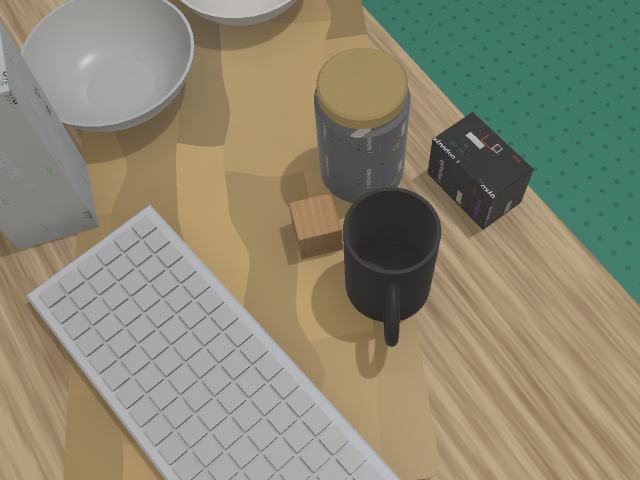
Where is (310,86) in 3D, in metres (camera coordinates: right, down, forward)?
(-0.009, -0.150, 0.734)

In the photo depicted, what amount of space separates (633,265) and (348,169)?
3.034ft

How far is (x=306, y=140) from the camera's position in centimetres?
70.6

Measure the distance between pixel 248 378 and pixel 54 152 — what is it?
232 millimetres

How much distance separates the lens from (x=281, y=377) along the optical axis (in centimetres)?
58.5

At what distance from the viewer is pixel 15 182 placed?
585 millimetres

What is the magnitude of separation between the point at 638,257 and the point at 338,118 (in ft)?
3.237

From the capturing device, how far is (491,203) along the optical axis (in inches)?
24.15

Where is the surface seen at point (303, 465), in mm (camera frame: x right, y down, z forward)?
(-12, 167, 557)

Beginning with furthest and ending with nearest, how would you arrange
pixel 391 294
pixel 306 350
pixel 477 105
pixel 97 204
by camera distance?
pixel 477 105
pixel 97 204
pixel 306 350
pixel 391 294

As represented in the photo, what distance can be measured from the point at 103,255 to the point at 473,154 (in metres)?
0.325

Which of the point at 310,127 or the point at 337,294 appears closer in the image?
the point at 337,294

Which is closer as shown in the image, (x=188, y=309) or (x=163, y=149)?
(x=188, y=309)

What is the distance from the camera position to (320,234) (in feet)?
2.027

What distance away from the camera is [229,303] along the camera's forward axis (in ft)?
2.029

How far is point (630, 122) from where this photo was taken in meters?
1.499

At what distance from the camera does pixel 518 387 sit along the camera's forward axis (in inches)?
23.28
